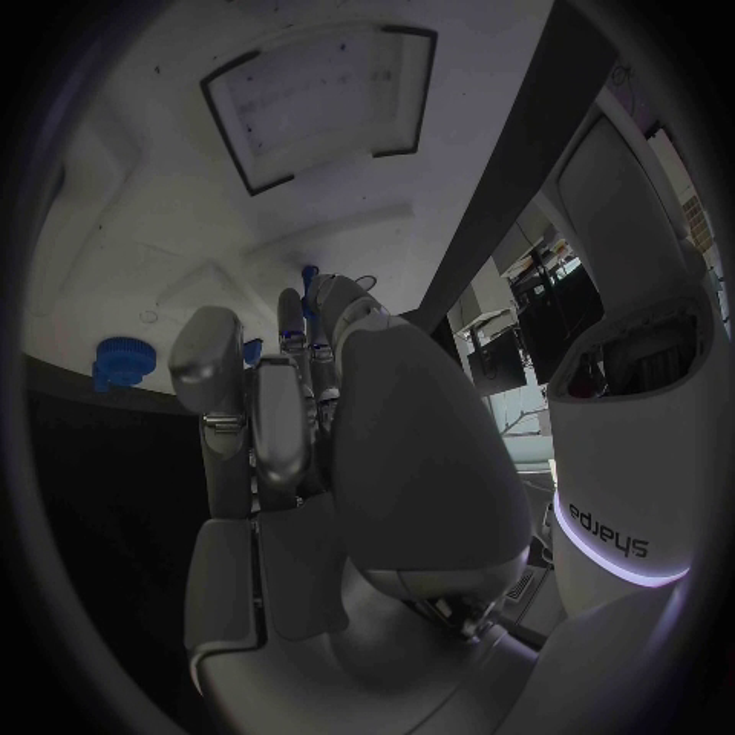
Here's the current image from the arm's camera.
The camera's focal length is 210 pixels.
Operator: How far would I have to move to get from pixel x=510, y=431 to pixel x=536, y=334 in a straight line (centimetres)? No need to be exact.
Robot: 267
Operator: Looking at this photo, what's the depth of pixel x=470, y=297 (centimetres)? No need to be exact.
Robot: 128
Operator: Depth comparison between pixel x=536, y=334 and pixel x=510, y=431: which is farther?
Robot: pixel x=510, y=431
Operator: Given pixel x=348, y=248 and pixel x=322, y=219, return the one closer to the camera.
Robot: pixel x=322, y=219
